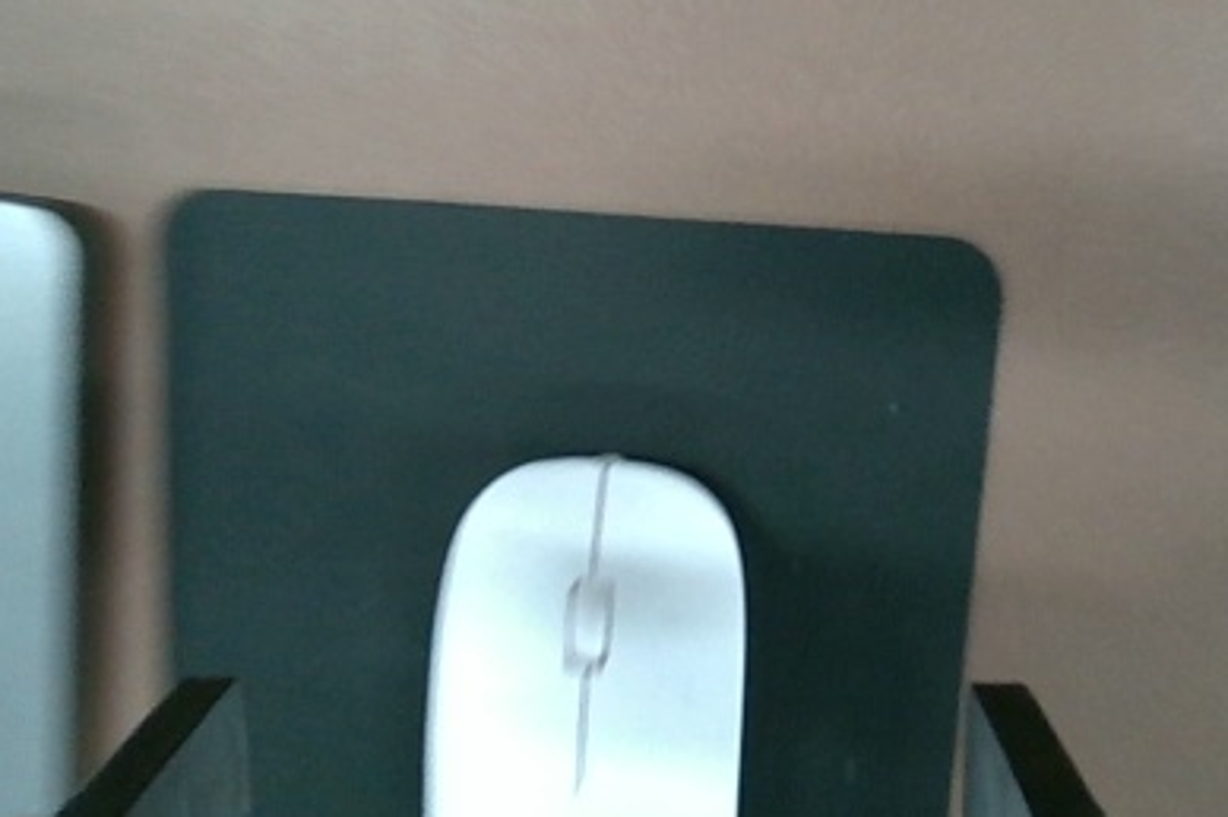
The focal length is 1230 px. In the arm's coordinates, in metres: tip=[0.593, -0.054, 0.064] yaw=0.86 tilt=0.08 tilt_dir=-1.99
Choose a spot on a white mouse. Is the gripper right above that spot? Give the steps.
White mouse: pixel (590, 628)
Where the gripper would land: (646, 603)
Error right in the picture: about -0.010 m
Error up in the picture: about -0.003 m
Picture right, in the arm's axes = (cos(yaw), sin(yaw)) = (cos(0.86), sin(0.86)) = (0.652, 0.758)
Picture up, in the arm's axes = (-sin(yaw), cos(yaw)) = (-0.758, 0.652)
Move = error right * picture right + error up * picture up = -0.010 * (0.652, 0.758) + (-0.003) * (-0.758, 0.652) = (-0.004, -0.010) m
New position = tip + move = (0.593, -0.054) + (-0.004, -0.010) = (0.589, -0.064) m
Distance to move = sqrt((-0.004)^2 + (-0.010)^2) = 0.011 m
Lined up (within 0.02 m)? 0.011 < 0.02, so yes
